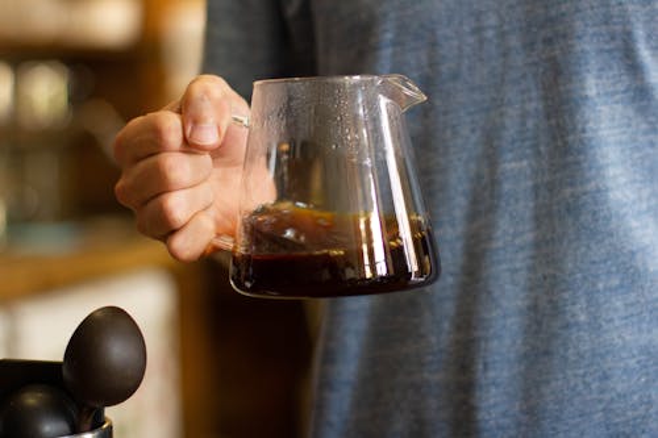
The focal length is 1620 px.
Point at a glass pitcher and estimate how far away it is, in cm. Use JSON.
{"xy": [332, 191], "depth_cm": 85.0}
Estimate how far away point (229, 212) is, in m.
0.962
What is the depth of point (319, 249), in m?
0.846
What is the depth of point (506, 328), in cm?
101.0
